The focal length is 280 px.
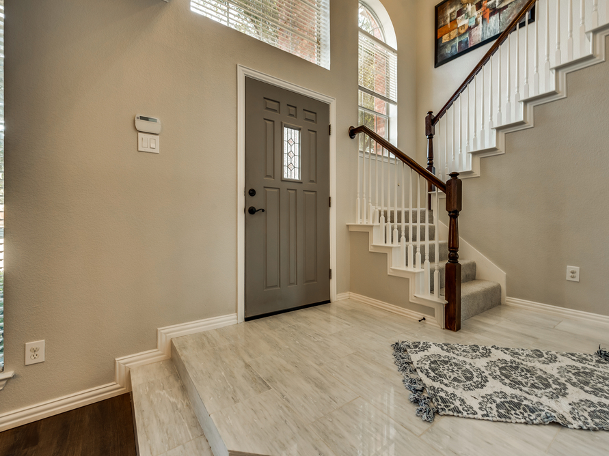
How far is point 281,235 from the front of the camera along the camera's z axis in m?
2.43

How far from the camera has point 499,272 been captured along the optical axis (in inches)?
108

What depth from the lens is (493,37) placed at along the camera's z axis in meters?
3.12

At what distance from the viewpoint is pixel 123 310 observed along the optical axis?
68.6 inches

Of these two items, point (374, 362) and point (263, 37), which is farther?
point (263, 37)

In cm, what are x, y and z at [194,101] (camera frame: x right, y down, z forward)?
(-78, -90, 201)

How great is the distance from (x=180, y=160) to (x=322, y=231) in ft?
4.50

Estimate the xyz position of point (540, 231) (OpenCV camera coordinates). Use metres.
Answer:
(2.12, 0.03, 2.49)

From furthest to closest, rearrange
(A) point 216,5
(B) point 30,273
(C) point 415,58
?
(C) point 415,58 → (A) point 216,5 → (B) point 30,273

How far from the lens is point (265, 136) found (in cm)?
234

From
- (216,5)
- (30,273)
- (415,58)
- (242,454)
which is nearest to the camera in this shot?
(242,454)

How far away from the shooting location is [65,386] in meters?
1.56

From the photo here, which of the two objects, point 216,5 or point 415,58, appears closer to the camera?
point 216,5

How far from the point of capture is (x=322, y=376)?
4.75 feet

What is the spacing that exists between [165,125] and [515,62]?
3326 mm

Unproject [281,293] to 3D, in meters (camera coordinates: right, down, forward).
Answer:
(-0.19, 0.56, 2.43)

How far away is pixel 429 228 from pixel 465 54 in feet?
7.13

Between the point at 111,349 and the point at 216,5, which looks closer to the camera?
the point at 111,349

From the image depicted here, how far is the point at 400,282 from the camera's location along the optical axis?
93.8 inches

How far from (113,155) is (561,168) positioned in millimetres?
3405

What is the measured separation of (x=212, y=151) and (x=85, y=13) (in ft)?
3.25

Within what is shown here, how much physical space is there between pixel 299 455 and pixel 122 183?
1708 millimetres

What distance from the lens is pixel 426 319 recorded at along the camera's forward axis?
218 cm
